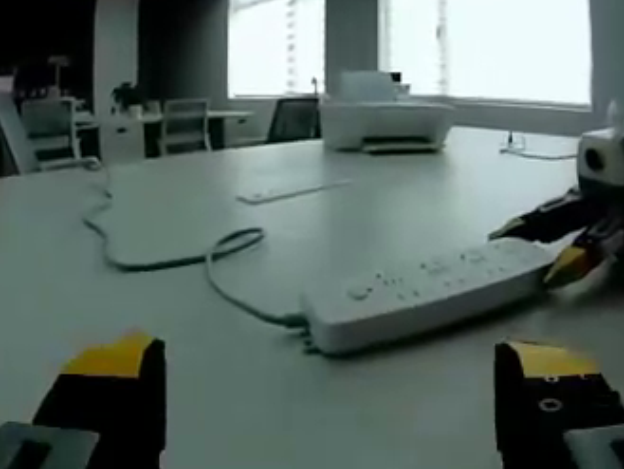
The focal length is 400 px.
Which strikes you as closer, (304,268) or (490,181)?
(304,268)

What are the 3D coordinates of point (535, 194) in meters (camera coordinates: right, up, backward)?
(0.436, 0.063, -0.692)

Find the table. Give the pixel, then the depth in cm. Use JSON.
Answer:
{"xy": [315, 466], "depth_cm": 17.8}

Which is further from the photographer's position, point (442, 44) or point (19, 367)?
point (442, 44)

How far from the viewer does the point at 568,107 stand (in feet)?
6.97

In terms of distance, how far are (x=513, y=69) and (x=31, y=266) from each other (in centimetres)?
284.5

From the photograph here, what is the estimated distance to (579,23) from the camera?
185.8cm

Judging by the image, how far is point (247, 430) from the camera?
0.20 metres

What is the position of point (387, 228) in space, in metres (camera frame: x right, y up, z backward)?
(0.102, 0.007, -0.535)

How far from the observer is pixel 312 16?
136.22 inches

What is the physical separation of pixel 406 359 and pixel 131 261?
30.7 cm

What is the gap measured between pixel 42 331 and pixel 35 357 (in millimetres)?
39

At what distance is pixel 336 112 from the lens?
1.24 meters

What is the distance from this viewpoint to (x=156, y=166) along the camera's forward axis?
100.4 centimetres

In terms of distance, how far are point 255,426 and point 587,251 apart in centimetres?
28.8

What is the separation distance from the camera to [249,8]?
13.329 feet

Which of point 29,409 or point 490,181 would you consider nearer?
point 29,409

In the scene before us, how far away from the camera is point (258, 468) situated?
0.18 m
